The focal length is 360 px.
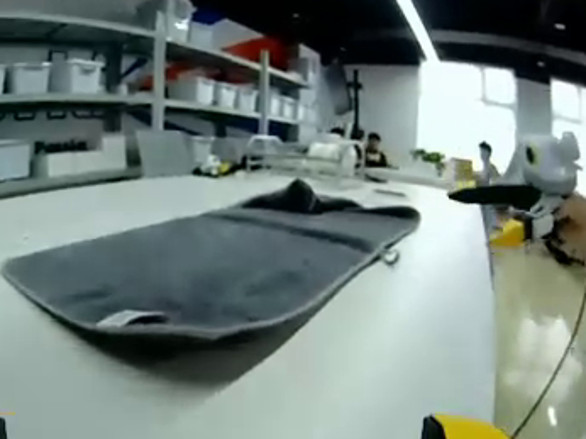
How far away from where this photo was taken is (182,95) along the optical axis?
311.8 centimetres

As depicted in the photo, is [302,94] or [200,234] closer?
[200,234]

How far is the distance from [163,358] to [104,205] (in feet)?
2.104

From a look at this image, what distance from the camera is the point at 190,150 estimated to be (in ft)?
10.144

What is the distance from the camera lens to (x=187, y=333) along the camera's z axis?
0.636ft

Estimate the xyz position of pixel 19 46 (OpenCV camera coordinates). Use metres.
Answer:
(-1.972, -1.453, 1.951)

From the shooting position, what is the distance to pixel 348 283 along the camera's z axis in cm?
37.7

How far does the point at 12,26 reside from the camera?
5.223 ft

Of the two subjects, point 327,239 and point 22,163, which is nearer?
point 327,239

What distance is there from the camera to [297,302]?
30.2cm

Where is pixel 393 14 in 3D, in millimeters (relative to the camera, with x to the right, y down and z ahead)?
(1622, -2996, 4543)

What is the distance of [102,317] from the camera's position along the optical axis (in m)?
0.238

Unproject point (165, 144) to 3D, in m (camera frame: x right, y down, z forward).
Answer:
(-0.900, -0.558, 2.454)

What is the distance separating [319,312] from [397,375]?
10.1 centimetres

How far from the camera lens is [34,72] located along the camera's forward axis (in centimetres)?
176.5

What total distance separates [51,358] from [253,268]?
23.6 centimetres

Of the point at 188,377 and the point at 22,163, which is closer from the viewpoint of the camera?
the point at 188,377

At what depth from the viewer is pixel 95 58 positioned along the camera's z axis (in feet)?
8.641

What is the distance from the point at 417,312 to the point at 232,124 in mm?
4301

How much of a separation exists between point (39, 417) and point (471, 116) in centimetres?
656.1

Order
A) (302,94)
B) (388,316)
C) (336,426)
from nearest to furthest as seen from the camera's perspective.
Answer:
(336,426), (388,316), (302,94)

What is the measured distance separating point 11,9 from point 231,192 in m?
2.637

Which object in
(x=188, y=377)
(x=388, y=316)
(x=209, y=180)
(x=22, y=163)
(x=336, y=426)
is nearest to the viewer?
(x=336, y=426)
